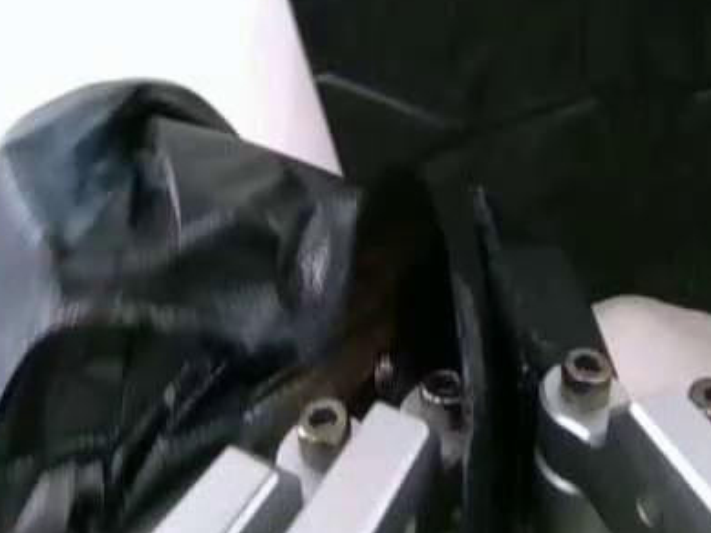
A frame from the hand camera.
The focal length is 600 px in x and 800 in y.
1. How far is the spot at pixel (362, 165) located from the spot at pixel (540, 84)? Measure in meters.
0.115 m
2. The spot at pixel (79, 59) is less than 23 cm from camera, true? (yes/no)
no
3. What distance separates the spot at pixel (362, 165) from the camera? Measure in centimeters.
37.9 cm
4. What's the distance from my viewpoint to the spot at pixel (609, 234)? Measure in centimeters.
36.8 cm
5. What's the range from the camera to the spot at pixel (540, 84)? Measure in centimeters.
33.5 cm
